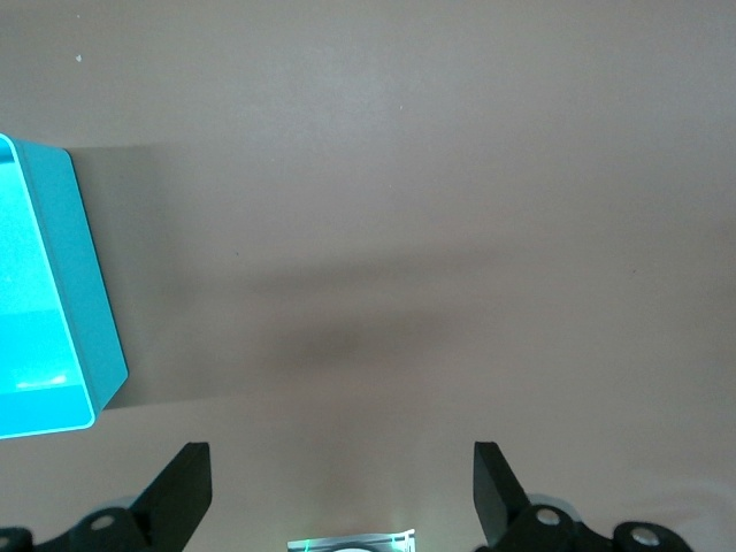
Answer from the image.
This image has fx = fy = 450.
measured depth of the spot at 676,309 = 0.538 metres
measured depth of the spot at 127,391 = 0.537 metres
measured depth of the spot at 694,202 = 0.500 metres
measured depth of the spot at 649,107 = 0.467 metres
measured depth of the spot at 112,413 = 0.544 metres
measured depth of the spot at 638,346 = 0.551 metres
